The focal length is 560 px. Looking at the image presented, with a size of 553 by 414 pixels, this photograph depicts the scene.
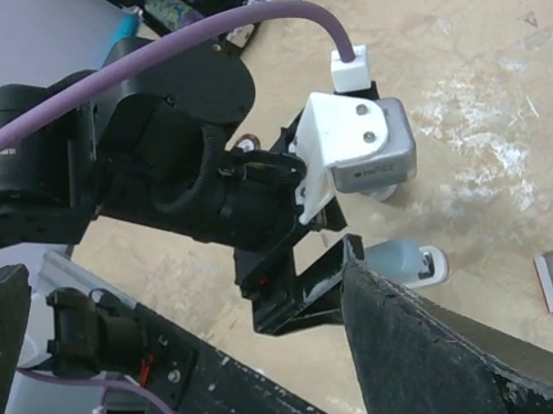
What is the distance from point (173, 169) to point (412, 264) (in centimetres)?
20.7

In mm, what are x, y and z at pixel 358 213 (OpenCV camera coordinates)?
(70, 6, 510)

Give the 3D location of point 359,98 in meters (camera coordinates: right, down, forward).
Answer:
(0.042, -0.056, 0.299)

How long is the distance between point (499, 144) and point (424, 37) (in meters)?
0.123

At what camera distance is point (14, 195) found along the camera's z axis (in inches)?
9.74

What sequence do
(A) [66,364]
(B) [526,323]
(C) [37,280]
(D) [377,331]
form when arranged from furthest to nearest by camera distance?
(C) [37,280] → (A) [66,364] → (B) [526,323] → (D) [377,331]

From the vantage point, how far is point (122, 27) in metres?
0.852

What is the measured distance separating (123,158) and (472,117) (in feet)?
0.989

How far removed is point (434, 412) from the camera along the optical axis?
9.8 cm

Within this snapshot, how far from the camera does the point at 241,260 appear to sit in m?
0.368

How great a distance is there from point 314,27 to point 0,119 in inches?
15.80

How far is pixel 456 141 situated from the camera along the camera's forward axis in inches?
18.45

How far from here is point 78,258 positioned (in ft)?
2.613

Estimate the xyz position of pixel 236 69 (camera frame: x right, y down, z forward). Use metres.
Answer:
(-0.020, -0.065, 0.267)

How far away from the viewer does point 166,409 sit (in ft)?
1.883

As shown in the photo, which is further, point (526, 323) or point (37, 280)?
point (37, 280)

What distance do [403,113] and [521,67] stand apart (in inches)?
8.13

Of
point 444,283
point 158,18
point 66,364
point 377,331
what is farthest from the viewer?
point 158,18

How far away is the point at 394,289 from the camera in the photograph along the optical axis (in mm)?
121

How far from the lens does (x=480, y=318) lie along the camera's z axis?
1.403 ft

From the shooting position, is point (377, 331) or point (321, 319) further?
point (321, 319)

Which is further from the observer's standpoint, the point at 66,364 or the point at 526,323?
the point at 66,364

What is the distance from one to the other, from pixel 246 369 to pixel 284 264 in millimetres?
231
